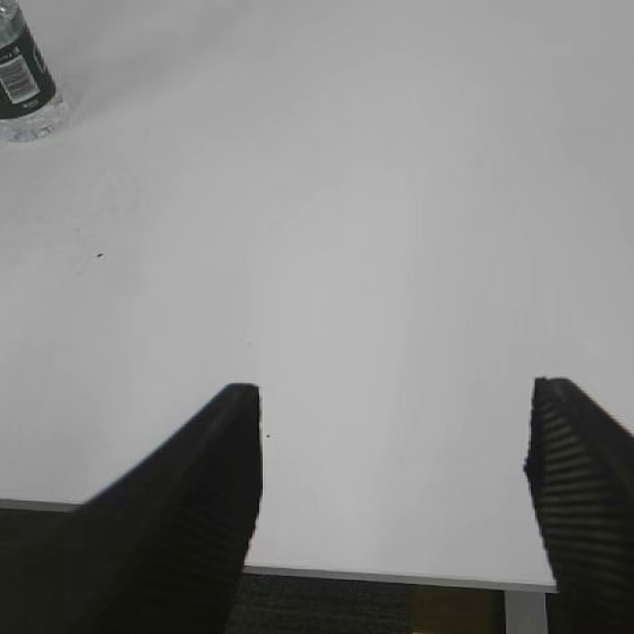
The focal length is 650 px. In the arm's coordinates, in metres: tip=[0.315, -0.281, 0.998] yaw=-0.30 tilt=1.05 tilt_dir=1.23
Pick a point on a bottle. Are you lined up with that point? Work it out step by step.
Bottle: pixel (23, 105)
Going straight down, the gripper lands at: (366, 614)
Error right in the picture ≈ -0.224 m
Error up in the picture ≈ 0.298 m
Picture right, in the arm's axes = (cos(yaw), sin(yaw)) = (cos(-0.30), sin(-0.30)) = (0.955, -0.296)
Picture up, in the arm's axes = (-sin(yaw), cos(yaw)) = (0.296, 0.955)
Move = error right × picture right + error up × picture up = -0.224 × (0.955, -0.296) + 0.298 × (0.296, 0.955) = (-0.126, 0.351) m
Target = tip + move = (0.315, -0.281) + (-0.126, 0.351) = (0.189, 0.070) m
Distance to move = √((-0.126)² + 0.351²) = 0.373 m
Lined up (within 0.02 m)? 0.373 ≥ 0.02, so no
